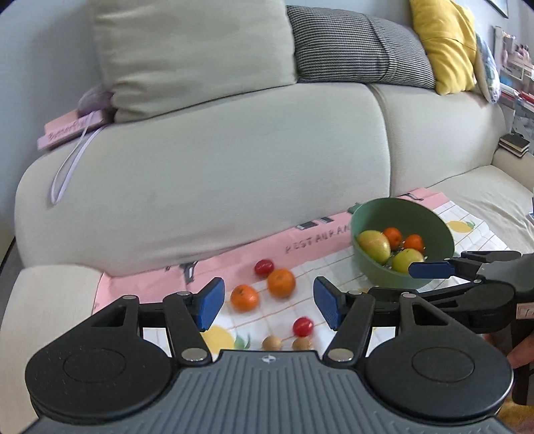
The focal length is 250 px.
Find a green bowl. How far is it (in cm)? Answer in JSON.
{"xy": [410, 217], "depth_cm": 44.4}
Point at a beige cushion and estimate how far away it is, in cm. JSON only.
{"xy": [167, 56], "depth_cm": 37.5}
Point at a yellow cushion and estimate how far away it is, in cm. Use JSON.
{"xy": [442, 44], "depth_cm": 51.7}
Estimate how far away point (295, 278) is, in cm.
42.6
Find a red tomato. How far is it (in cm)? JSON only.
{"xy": [303, 327], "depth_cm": 33.6}
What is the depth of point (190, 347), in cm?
6.4
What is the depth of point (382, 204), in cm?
45.2
